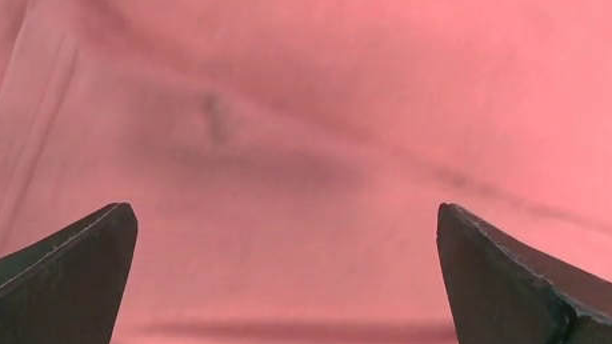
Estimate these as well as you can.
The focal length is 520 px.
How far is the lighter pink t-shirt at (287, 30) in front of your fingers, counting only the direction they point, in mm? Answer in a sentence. The remaining forward travel before the fingers are even with the lighter pink t-shirt at (287, 30) is 82 millimetres.
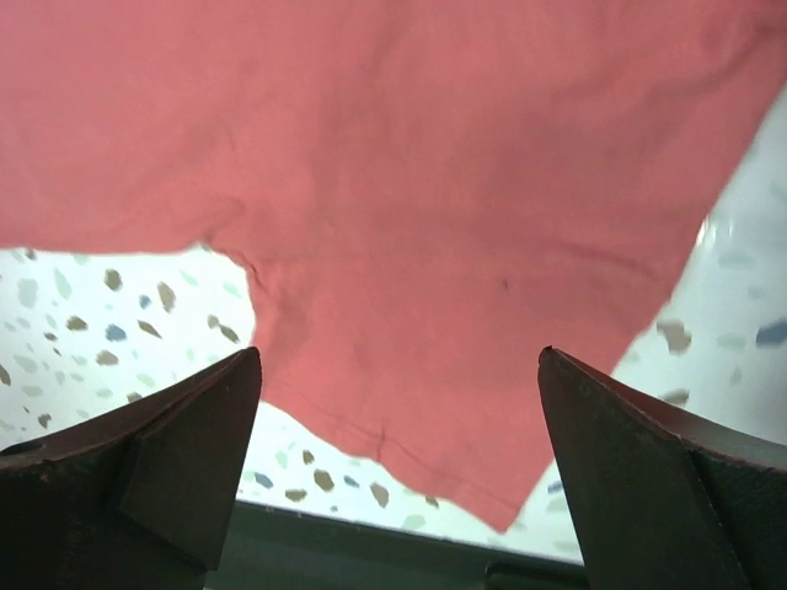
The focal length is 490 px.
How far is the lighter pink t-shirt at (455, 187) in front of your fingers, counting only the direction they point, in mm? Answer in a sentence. The remaining forward travel before the fingers are even with the lighter pink t-shirt at (455, 187) is 104 millimetres.
